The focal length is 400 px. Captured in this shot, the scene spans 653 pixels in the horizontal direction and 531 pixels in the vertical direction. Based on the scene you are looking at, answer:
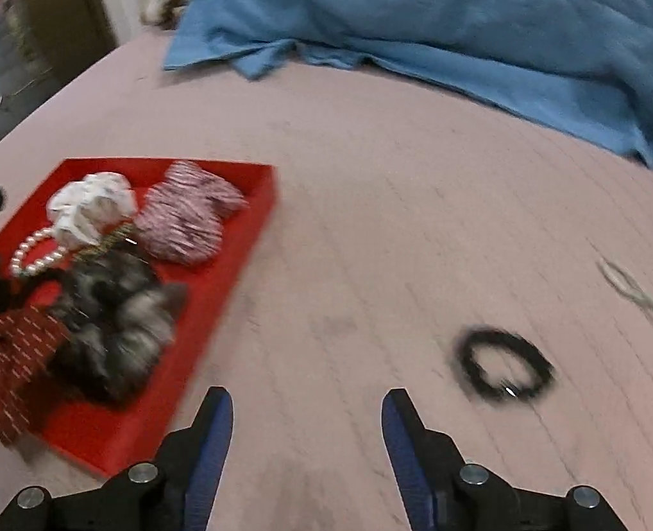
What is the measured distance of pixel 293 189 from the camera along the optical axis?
32.0 cm

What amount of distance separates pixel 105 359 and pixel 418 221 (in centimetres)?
23.0

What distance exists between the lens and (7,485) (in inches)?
6.29

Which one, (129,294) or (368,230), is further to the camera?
(368,230)

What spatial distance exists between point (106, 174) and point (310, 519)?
31.4 cm

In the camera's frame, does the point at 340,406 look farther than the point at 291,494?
Yes

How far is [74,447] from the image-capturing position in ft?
0.586

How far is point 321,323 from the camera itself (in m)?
0.237

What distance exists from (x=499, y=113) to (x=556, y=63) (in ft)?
0.384

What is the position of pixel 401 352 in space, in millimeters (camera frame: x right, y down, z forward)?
(44, 50, 221)

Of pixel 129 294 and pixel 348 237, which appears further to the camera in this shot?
pixel 348 237

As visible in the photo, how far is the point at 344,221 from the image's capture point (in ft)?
0.960

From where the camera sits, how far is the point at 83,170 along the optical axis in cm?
33.0

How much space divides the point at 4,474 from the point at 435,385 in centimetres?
28.3

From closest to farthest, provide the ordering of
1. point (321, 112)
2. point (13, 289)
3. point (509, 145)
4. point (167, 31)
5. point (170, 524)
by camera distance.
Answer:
1. point (170, 524)
2. point (13, 289)
3. point (509, 145)
4. point (321, 112)
5. point (167, 31)

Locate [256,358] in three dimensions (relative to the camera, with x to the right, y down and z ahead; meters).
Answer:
(-0.040, 0.054, 0.222)

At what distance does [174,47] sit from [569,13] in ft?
1.785

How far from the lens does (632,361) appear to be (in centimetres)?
20.3

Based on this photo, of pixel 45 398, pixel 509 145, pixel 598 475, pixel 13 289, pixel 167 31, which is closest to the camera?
pixel 598 475

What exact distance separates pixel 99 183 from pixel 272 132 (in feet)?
0.579

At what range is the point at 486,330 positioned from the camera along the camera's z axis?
0.225 m

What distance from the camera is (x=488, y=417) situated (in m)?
0.192

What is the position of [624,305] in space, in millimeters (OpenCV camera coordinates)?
(223, 25, 230)
